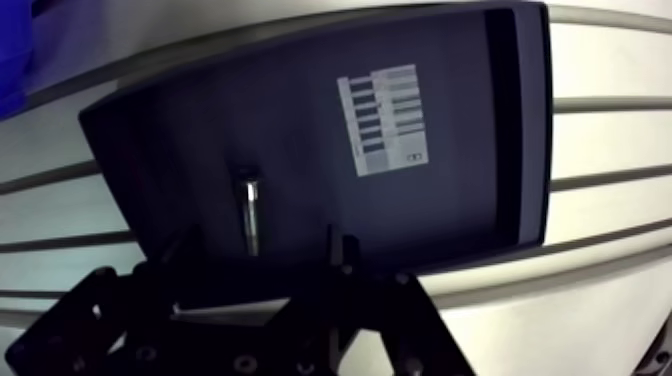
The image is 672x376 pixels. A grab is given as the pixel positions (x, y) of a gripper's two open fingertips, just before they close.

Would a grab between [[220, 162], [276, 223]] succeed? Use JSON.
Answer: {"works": false, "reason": "slips"}

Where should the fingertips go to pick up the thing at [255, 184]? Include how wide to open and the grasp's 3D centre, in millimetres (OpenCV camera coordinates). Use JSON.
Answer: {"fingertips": [[221, 205], [280, 200]], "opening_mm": 31, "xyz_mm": [-42, 2, 193]}

